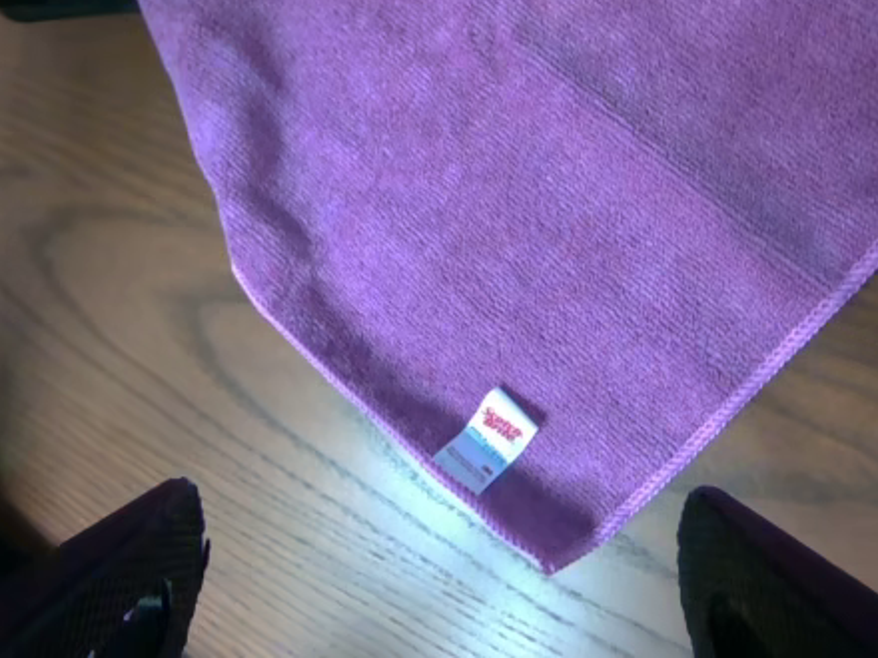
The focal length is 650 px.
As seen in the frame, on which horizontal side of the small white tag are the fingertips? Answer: left
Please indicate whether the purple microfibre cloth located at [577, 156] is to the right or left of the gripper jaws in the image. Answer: right
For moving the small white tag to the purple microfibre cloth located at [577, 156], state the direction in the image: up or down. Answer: up
